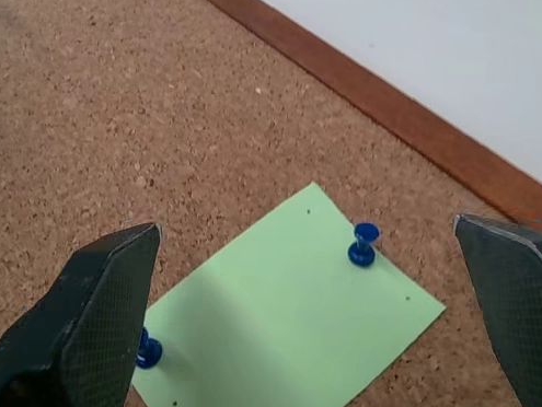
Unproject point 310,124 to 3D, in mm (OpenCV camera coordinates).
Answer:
(14, -29, 155)

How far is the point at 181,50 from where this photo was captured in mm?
183

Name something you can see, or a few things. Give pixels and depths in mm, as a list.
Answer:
- green note [288, 326]: 113 mm

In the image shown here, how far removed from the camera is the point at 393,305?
11.5 centimetres

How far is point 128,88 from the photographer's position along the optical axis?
6.69 inches

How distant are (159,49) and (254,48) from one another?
0.135 feet

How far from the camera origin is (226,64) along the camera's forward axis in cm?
17.7

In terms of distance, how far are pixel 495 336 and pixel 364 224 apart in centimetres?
4.1

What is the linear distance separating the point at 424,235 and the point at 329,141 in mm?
46

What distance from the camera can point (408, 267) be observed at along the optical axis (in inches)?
4.79

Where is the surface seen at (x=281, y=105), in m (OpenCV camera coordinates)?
(0.004, -0.037, 0.161)

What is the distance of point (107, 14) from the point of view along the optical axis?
0.201 m

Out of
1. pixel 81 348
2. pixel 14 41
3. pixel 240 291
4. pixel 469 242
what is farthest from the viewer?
pixel 14 41

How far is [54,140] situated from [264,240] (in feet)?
0.288

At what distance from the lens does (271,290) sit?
0.119m

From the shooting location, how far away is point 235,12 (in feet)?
0.644

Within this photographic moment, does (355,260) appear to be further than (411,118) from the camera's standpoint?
No

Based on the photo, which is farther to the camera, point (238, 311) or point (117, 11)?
point (117, 11)
